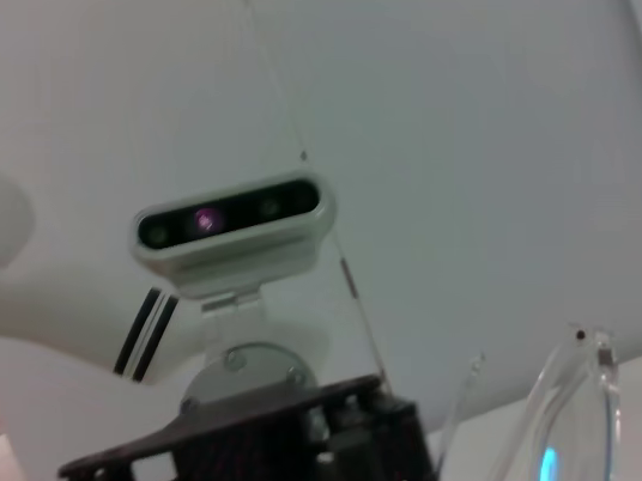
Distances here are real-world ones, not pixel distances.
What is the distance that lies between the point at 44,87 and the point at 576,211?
1.761 ft

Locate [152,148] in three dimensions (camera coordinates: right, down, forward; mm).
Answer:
(-161, -88, 704)

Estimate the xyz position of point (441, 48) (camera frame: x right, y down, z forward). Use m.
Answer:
(0.119, -0.190, 0.716)

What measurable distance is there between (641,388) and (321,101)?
0.417 m

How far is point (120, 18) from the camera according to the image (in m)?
0.687

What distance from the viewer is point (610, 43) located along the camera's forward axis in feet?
2.399

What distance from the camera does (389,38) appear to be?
0.711m

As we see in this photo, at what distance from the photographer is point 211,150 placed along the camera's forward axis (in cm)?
70.9

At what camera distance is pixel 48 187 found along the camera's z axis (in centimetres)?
70.1

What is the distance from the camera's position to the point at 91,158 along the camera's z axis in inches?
27.58

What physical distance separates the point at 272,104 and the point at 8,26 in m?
0.248

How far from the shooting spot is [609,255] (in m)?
0.756

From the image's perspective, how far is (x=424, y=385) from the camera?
75.7 cm

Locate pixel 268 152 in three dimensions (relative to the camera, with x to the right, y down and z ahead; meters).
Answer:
(-0.051, -0.087, 0.714)

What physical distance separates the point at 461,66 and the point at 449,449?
0.377m

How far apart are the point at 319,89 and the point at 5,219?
0.324m

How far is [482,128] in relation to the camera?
0.730m

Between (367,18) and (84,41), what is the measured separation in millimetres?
266
